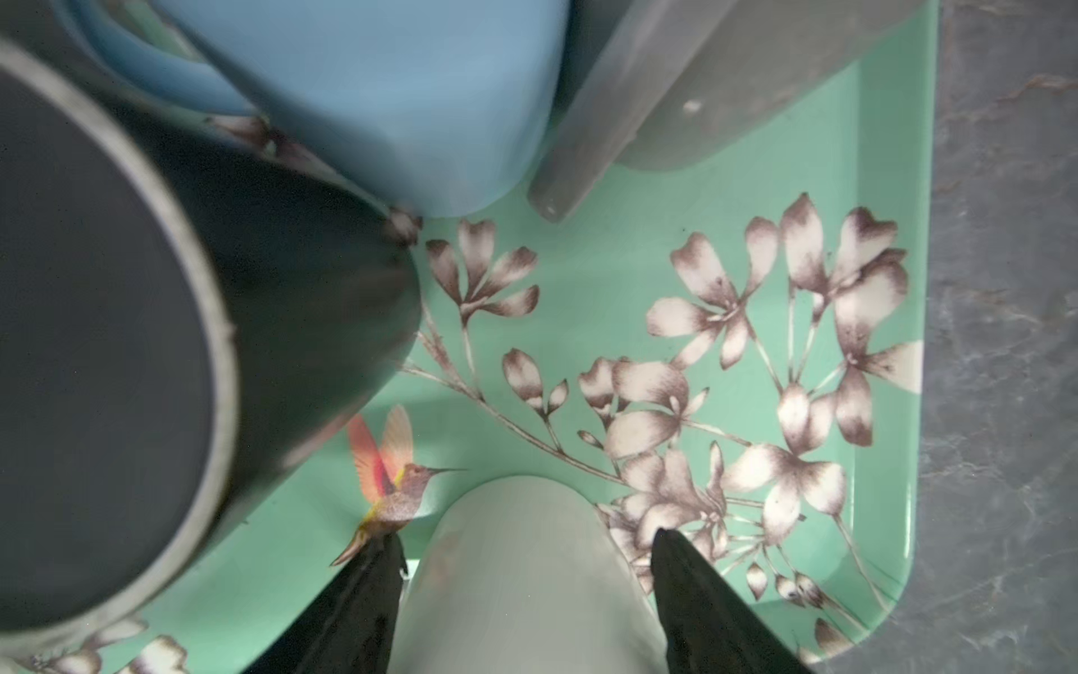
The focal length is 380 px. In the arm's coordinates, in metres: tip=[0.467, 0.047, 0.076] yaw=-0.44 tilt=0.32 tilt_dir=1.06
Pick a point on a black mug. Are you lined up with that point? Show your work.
Black mug: pixel (211, 291)
Spot straight below the gripper: (519, 443)
Gap right in the picture ≈ -0.039 m
Gap up in the picture ≈ 0.062 m
Picture right, in the arm's axes = (cos(yaw), sin(yaw)) = (cos(-0.44), sin(-0.44)) = (0.905, -0.426)
Picture up, in the arm's axes = (-sin(yaw), cos(yaw)) = (0.426, 0.905)
Move = gap right * picture right + gap up * picture up = -0.039 * (0.905, -0.426) + 0.062 * (0.426, 0.905) = (-0.009, 0.073) m
New position = tip + move = (0.467, 0.047) + (-0.009, 0.073) = (0.458, 0.120) m
Distance to move = sqrt((-0.009)^2 + 0.073^2) = 0.074 m
Lined up (within 0.02 m)? 0.074 >= 0.02, so no
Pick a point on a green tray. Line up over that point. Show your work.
Green tray: pixel (844, 150)
Spot straight below the gripper: (519, 443)
Gap right in the picture ≈ 0.124 m
Gap up in the picture ≈ 0.108 m
Picture right, in the arm's axes = (cos(yaw), sin(yaw)) = (cos(-0.44), sin(-0.44)) = (0.905, -0.426)
Picture up, in the arm's axes = (-sin(yaw), cos(yaw)) = (0.426, 0.905)
Move = gap right * picture right + gap up * picture up = 0.124 * (0.905, -0.426) + 0.108 * (0.426, 0.905) = (0.158, 0.045) m
New position = tip + move = (0.467, 0.047) + (0.158, 0.045) = (0.625, 0.092) m
Distance to move = sqrt(0.158^2 + 0.045^2) = 0.164 m
Already lined up (within 0.02 m)? 0.164 >= 0.02, so no
